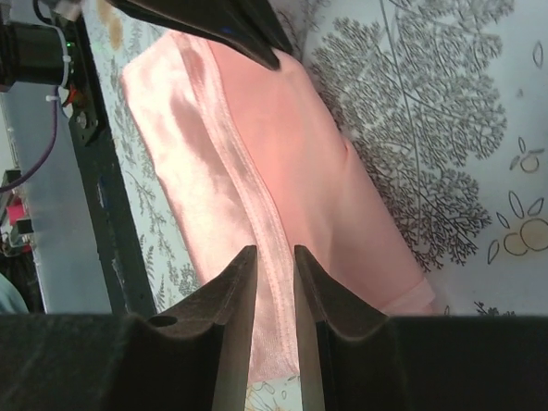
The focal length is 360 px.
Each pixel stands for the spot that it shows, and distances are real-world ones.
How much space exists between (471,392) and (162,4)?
0.415 ft

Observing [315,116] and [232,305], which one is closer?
[232,305]

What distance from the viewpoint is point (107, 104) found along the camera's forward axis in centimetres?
37.8

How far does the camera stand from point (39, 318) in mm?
34

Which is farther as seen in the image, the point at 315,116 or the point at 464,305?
the point at 315,116

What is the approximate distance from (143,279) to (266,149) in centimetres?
23.4

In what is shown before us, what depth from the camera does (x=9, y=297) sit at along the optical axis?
91.6 cm

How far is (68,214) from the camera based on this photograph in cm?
54.0

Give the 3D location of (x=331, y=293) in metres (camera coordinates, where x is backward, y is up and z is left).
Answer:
(-0.092, -0.023, -0.015)

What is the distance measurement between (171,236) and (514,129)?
26.0 centimetres

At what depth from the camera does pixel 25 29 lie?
1.246ft

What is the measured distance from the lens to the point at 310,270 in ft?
0.366

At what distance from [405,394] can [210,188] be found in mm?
227

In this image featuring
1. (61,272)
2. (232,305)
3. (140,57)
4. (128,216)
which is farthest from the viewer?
(61,272)

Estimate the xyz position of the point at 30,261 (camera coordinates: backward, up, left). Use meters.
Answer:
(-0.890, -0.137, 0.599)

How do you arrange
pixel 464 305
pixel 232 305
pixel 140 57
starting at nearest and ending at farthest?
pixel 232 305, pixel 464 305, pixel 140 57

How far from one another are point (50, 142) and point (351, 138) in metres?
0.490

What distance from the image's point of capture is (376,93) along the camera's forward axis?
160 millimetres

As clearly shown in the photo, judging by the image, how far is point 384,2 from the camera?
0.500 ft

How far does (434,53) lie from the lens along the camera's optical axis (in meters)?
0.141

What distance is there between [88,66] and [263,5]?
0.333 m

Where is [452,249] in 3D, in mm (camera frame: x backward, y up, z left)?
(-145, -18, -72)

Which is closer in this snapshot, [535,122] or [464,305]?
[535,122]
